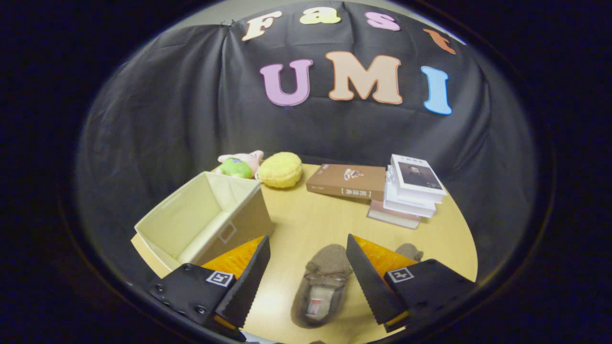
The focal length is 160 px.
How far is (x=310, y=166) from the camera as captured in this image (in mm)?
688

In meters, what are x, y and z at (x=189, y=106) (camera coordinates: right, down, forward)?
(-0.713, -0.487, 0.617)

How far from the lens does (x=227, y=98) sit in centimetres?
74.1

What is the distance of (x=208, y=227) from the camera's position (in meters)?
0.383

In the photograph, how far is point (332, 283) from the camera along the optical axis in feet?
0.670

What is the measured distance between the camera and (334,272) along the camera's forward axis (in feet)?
0.738

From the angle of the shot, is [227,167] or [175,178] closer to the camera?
[227,167]

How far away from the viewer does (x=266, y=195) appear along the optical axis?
535mm

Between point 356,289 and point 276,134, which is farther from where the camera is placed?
point 276,134

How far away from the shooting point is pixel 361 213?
1.406 ft

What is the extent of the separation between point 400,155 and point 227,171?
81.0cm

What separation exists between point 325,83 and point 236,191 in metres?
0.675

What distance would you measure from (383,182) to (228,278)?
476 mm

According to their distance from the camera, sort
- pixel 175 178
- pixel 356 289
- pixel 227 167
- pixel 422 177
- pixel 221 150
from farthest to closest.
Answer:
pixel 221 150 > pixel 175 178 > pixel 227 167 > pixel 422 177 > pixel 356 289

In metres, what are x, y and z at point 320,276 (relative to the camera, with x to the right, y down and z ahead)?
(0.018, 0.195, 0.219)

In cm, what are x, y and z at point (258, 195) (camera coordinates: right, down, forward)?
(-10.7, 4.2, 31.4)

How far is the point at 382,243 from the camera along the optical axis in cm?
32.8

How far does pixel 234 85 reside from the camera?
0.703m

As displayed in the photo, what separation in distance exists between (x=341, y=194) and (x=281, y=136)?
544mm

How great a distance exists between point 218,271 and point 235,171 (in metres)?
0.541

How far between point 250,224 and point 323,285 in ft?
0.634

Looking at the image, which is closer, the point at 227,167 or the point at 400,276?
the point at 400,276

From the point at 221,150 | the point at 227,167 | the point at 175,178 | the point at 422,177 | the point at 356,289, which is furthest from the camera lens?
the point at 221,150
